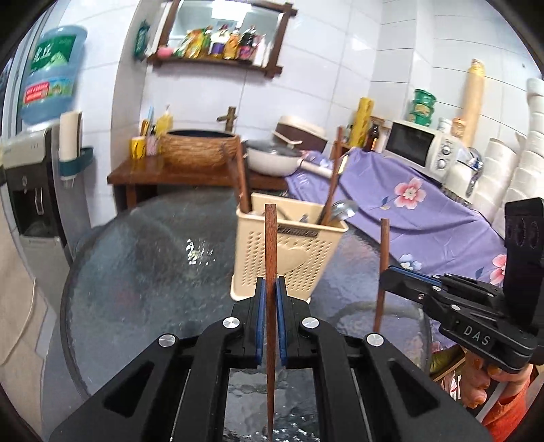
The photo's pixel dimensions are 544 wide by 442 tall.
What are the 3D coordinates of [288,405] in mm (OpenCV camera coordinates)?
(20, 211, 184)

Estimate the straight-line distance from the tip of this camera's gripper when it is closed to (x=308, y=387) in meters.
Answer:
0.191

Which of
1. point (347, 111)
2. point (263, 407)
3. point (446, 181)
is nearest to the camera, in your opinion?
point (263, 407)

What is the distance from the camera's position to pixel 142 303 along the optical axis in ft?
0.858

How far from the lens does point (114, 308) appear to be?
0.766ft

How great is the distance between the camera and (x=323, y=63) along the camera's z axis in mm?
1010

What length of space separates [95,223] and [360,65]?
1.915 metres

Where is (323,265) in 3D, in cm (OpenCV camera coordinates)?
(7.4, 5.2, 28.8)

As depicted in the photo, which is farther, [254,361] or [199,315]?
[199,315]

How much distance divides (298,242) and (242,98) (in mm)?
1114

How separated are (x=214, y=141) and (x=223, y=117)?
316mm

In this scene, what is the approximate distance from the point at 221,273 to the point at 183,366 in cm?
30.8

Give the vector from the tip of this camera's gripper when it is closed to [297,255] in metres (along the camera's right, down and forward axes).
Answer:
(0.034, 0.000, 0.140)

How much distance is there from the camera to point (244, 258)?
0.889ft

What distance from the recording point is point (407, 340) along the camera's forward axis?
0.933ft

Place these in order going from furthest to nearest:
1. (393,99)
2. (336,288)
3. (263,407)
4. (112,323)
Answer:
(393,99), (336,288), (112,323), (263,407)

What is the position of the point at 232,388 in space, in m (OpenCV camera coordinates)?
(-0.047, 0.191, 0.193)

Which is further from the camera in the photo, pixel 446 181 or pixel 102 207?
pixel 102 207

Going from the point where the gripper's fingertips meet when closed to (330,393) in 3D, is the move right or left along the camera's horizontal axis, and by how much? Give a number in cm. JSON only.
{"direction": "right", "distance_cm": 1.7}

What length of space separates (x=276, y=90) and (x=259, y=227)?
1161 millimetres

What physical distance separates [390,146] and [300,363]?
1259mm

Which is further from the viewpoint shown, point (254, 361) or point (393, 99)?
point (393, 99)

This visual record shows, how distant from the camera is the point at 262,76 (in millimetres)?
987

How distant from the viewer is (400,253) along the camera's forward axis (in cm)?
71.4

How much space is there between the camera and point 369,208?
856 millimetres

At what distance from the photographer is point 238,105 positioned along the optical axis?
105.1 centimetres

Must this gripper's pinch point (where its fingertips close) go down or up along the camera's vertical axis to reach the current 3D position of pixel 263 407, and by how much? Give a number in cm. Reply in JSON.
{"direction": "down", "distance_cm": 17.4}
